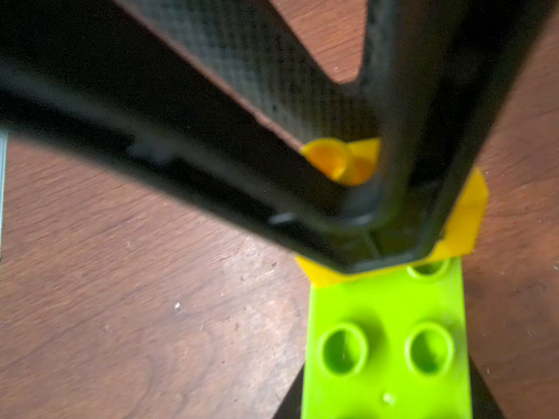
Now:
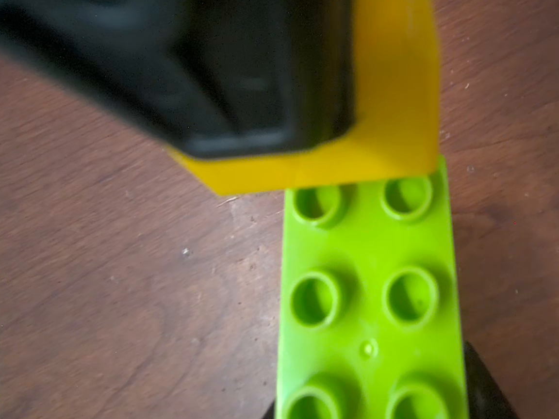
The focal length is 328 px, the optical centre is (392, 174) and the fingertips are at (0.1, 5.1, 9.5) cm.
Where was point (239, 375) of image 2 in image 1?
out of view
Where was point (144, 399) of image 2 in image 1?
out of view
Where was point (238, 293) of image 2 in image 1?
[222, 351]
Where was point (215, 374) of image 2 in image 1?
out of view
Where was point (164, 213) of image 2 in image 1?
[161, 266]
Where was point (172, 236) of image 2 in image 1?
[166, 289]
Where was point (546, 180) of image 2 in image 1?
[521, 260]
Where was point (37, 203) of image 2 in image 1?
[45, 248]
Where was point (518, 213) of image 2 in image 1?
[493, 290]
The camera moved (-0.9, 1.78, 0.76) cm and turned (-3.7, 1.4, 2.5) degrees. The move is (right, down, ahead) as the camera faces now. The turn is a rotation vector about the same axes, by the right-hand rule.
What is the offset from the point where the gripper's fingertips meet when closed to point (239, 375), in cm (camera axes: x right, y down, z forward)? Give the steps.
Match in image 1: out of view, so can't triangulate
Estimated depth ≈ 11.6 cm
Right of the camera ≈ -5.4 cm
Down from the camera ≈ 6.6 cm
From the fingertips = (right, down, depth) − fingertips = (-5.4, 6.6, 11.6) − (0.1, 5.1, 9.5) = (-5.5, 1.5, 2.1) cm
Between the fingers? no
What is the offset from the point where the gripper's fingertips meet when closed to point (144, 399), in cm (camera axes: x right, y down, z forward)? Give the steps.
Match in image 1: out of view, so can't triangulate
Estimated depth ≈ 11.8 cm
Right of the camera ≈ -8.9 cm
Down from the camera ≈ 7.6 cm
From the fingertips = (right, down, depth) − fingertips = (-8.9, 7.6, 11.8) − (0.1, 5.1, 9.5) = (-9.0, 2.5, 2.3) cm
Between the fingers? no
